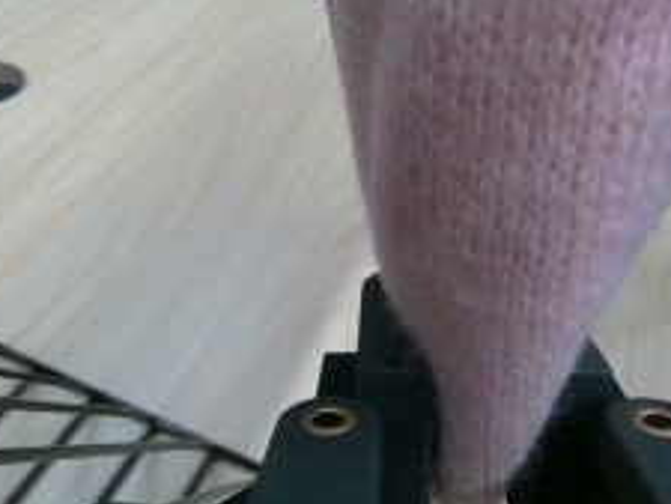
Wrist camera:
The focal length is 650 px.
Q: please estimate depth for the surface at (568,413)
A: 80 mm
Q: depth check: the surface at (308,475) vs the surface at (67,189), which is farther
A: the surface at (67,189)
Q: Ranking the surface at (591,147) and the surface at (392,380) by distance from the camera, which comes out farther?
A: the surface at (392,380)
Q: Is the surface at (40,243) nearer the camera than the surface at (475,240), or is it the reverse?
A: the surface at (475,240)
